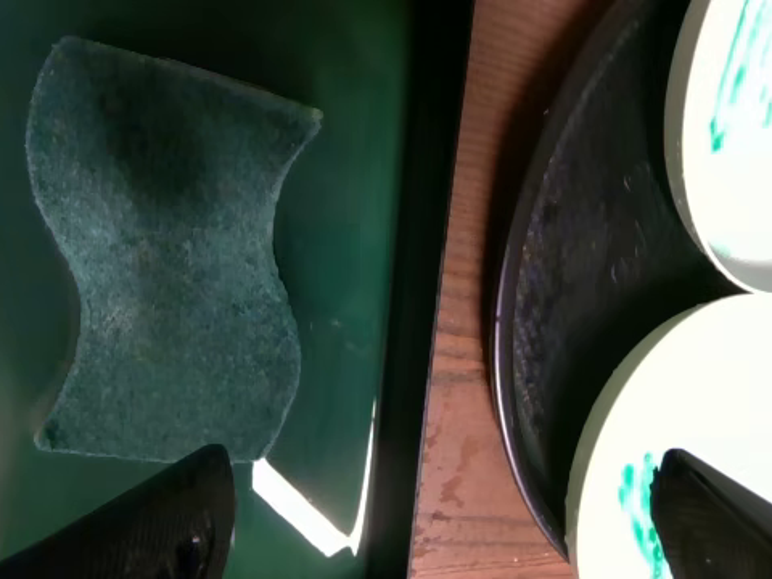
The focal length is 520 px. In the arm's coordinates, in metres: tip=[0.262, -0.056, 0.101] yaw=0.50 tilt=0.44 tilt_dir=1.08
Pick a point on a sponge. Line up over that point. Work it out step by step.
Sponge: pixel (168, 290)
Spot straight below the gripper: (338, 323)
Error right in the image: about -0.052 m
Error up in the image: about 0.022 m
Image right, in the arm's axes = (cos(yaw), sin(yaw)) = (cos(0.50), sin(0.50)) = (0.878, 0.479)
Image up, in the arm's axes = (-sin(yaw), cos(yaw)) = (-0.479, 0.878)
Move = error right * image right + error up * image up = -0.052 * (0.878, 0.479) + 0.022 * (-0.479, 0.878) = (-0.056, -0.006) m
Goal = tip + move = (0.262, -0.056) + (-0.056, -0.006) = (0.206, -0.062) m
Length of the move = sqrt((-0.056)^2 + (-0.006)^2) = 0.056 m
Lined up before the move (within 0.02 m)? 0.056 >= 0.02, so no
